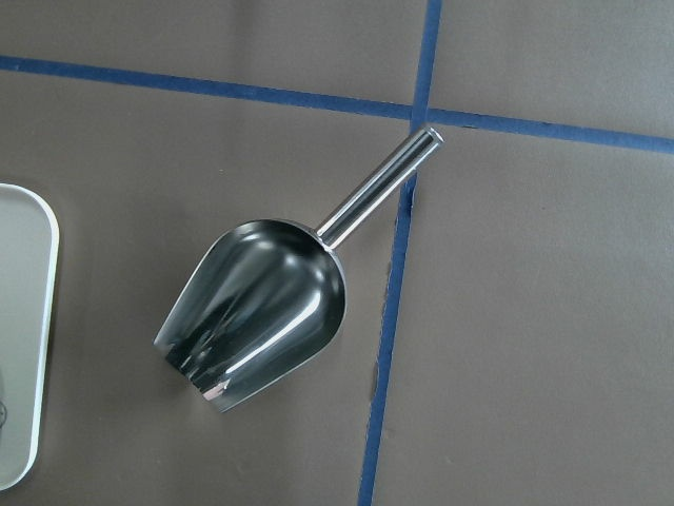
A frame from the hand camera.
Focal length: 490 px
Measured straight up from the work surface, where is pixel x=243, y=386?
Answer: 21 mm
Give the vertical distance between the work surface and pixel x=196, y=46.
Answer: 0 mm
